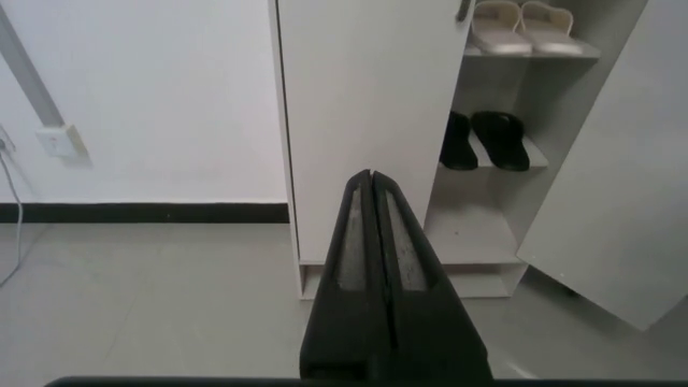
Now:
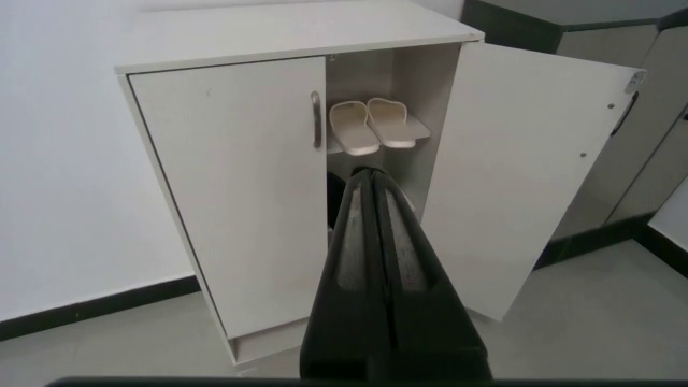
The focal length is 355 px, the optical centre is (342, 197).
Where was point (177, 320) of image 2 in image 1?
[254, 245]
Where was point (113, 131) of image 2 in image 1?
[235, 17]
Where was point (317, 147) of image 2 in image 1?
[460, 22]
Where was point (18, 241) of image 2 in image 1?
[134, 124]
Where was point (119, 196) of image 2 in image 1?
[227, 94]
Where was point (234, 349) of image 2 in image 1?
[303, 280]
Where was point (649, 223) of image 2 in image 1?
out of view
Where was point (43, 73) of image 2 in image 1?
out of view
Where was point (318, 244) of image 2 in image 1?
[428, 165]
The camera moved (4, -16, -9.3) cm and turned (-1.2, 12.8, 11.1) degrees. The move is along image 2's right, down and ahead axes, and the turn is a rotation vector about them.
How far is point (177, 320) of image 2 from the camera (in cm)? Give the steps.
Same point in image 1: (254, 245)
Lens distortion: small
With the camera's turn undone = (254, 245) rotated by (1.2, -12.8, -11.1) degrees = (176, 266)
Disparity in y = 266 − 320 = -54 px
Pixels from centre = 266 − 197 = 69 px
Depth = (focal length × move down − pixels from centre × move ahead) ÷ disparity = (355 × (-16) − 69 × (-9.3)) ÷ (-54) = (-5680 − (-641.7)) ÷ (-54) = -5038.3 ÷ (-54) = 93.3 cm
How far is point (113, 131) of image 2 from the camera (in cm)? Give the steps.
Same point in image 1: (235, 17)
Lens distortion: small
With the camera's turn undone = (235, 17) rotated by (1.2, -12.8, -11.1) degrees = (100, 22)
Disparity in y = 22 − 131 = -109 px
Pixels from centre = 22 − 197 = -175 px
Depth = (focal length × move down − pixels from centre × move ahead) ÷ disparity = (355 × (-16) − (-175) × (-9.3)) ÷ (-109) = (-5680 − 1627.5) ÷ (-109) = -7307.5 ÷ (-109) = 67.0 cm
